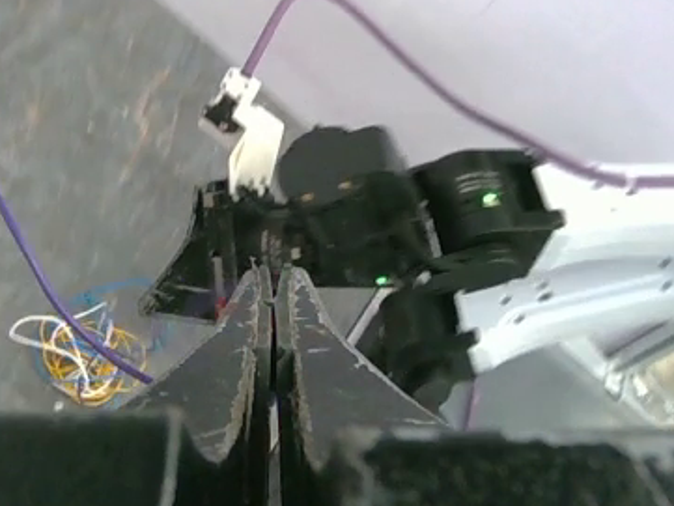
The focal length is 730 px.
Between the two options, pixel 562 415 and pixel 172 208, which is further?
pixel 562 415

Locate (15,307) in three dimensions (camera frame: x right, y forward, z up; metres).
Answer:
(-0.251, 0.560, -0.042)

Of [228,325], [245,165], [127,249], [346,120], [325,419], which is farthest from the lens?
[346,120]

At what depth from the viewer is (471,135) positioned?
0.844 metres

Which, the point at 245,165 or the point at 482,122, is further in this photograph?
the point at 482,122

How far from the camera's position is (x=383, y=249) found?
44.2 cm

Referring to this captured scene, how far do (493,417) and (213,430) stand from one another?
73.7 centimetres

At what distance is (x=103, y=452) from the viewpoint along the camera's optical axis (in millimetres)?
33

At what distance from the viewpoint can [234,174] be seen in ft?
1.619

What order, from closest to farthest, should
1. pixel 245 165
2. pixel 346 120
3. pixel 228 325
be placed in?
pixel 228 325 < pixel 245 165 < pixel 346 120

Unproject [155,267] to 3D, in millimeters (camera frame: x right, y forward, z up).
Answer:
(-162, 649, -13)

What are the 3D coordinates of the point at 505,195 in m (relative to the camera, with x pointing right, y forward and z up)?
(0.099, 0.442, 0.035)

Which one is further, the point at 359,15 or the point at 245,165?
the point at 359,15

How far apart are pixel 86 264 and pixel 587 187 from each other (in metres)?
0.401

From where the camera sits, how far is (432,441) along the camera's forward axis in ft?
0.113

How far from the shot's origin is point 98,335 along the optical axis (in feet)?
1.920

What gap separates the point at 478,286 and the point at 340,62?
1.551 feet

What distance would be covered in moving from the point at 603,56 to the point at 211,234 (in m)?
0.470

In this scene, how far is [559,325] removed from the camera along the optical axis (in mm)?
573

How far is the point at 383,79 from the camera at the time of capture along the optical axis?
0.849 metres

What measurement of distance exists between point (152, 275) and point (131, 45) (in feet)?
0.970

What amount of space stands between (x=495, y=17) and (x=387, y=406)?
2.437ft

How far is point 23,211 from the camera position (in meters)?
0.606
